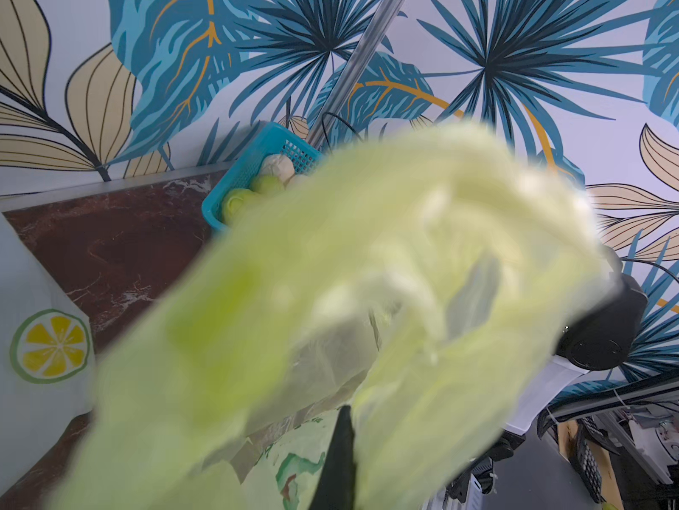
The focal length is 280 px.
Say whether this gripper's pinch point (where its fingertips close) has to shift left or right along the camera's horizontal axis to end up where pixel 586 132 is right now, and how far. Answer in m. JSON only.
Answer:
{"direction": "right", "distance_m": 0.497}

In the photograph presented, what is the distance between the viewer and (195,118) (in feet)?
1.78

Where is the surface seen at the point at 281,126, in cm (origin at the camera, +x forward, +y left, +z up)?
(66.9, 13.2, 27.8)

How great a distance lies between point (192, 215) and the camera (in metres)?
0.55

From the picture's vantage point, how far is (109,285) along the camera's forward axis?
41.3 cm

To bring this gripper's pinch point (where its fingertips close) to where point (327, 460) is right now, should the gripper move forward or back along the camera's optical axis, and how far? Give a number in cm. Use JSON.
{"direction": "back", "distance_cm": 2.4}

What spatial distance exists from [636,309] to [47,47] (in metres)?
0.71

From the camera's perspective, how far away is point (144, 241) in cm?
47.1

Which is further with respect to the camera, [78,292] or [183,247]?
[183,247]

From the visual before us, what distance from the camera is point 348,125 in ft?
2.72

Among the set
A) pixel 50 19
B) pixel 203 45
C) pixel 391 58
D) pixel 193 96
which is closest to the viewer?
pixel 50 19

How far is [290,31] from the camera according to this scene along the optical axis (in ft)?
1.79

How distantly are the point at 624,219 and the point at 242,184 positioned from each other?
2.590ft

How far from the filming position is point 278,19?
51.1 centimetres

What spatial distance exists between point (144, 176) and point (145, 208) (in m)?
0.09

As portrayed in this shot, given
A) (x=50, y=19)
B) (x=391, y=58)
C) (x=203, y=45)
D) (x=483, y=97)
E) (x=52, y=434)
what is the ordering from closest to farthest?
(x=52, y=434)
(x=50, y=19)
(x=203, y=45)
(x=483, y=97)
(x=391, y=58)

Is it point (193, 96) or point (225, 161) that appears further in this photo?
point (225, 161)

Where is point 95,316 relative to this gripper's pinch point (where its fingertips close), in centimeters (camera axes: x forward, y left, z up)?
(29.1, 31.9, -2.4)

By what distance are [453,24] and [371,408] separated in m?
0.78

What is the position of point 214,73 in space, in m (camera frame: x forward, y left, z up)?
(0.504, 0.214, 0.293)

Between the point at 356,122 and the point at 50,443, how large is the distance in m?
0.81

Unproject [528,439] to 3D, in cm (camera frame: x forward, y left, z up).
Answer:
(73.2, -50.4, -45.8)

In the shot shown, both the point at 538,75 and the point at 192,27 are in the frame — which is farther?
the point at 538,75

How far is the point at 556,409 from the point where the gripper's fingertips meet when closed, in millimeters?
1019

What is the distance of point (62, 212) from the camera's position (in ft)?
1.41

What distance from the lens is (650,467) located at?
1009 millimetres

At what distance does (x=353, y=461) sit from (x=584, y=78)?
0.75m
